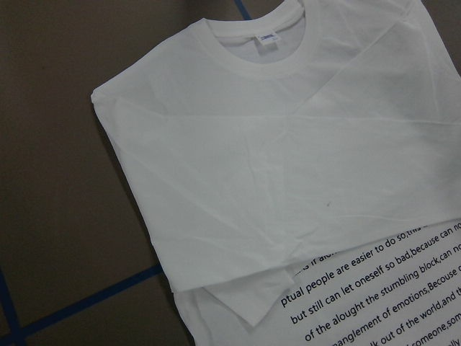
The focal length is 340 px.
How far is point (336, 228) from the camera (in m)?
0.370
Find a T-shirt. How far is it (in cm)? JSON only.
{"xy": [300, 147], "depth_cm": 38.9}
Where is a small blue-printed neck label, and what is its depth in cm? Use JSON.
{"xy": [266, 39], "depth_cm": 42.0}
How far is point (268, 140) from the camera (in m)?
0.386
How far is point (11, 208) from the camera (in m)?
0.338
